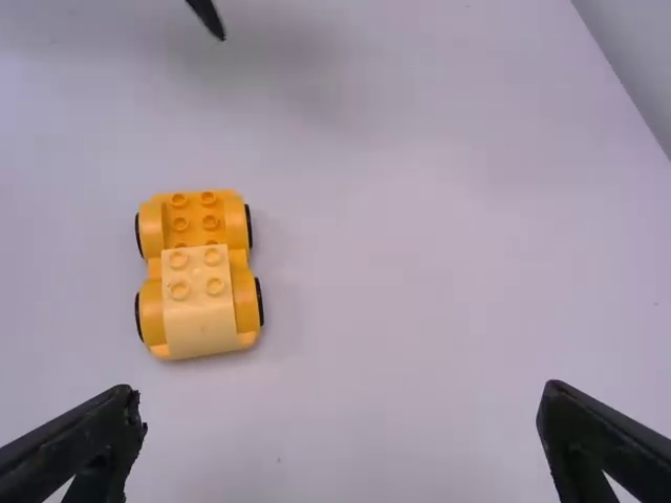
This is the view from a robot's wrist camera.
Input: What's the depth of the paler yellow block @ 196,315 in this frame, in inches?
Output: about 7.4 in
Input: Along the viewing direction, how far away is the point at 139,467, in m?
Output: about 0.188 m
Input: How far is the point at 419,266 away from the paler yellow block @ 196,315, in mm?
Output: about 142 mm
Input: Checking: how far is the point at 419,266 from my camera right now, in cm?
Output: about 26.5 cm
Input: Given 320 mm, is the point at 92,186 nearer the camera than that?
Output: yep
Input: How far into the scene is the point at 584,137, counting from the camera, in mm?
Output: about 357 mm
